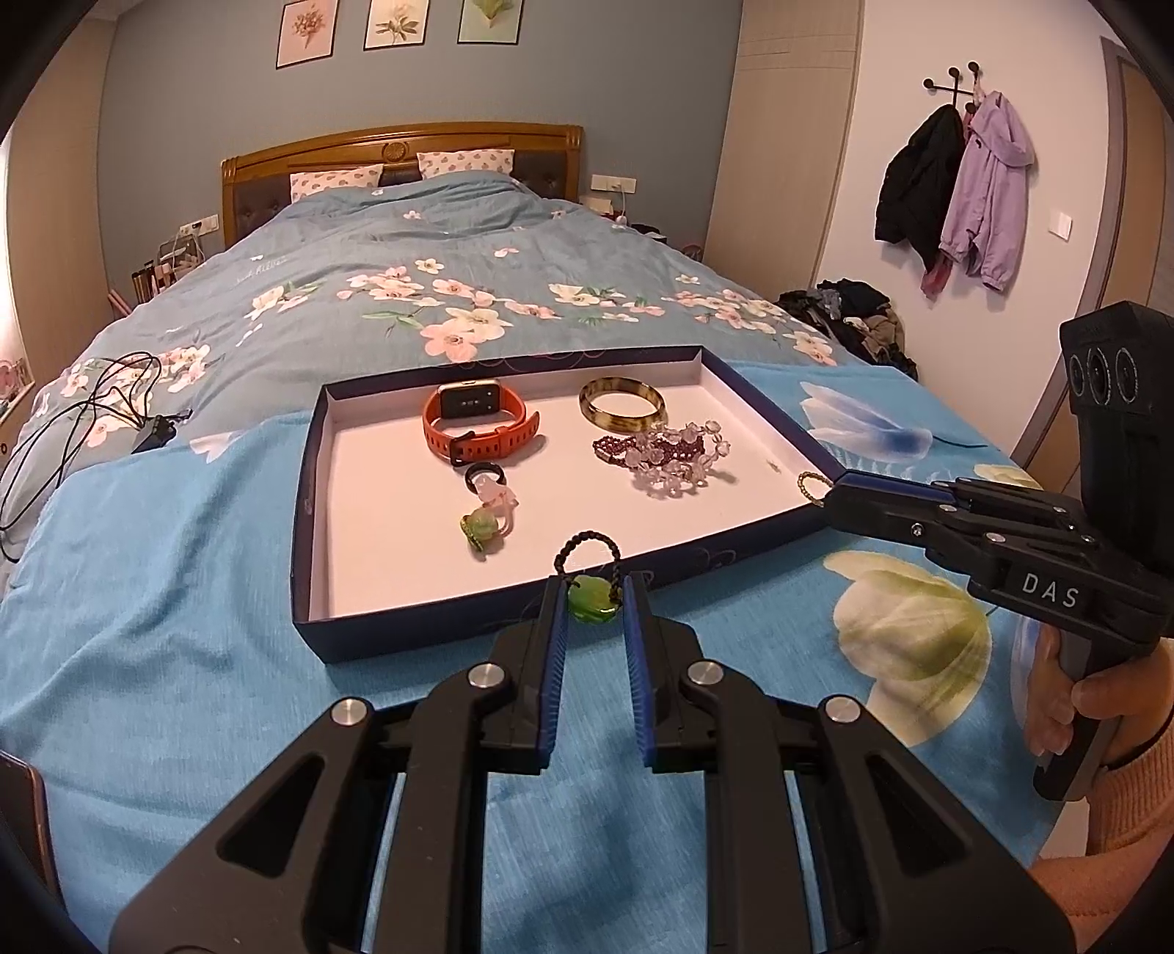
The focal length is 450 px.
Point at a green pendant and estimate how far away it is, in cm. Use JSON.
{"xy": [588, 597], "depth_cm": 12.6}
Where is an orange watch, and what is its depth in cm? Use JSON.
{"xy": [470, 398], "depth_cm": 28.8}
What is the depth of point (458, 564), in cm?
20.5
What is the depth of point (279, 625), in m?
0.160
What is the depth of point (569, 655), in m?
0.177
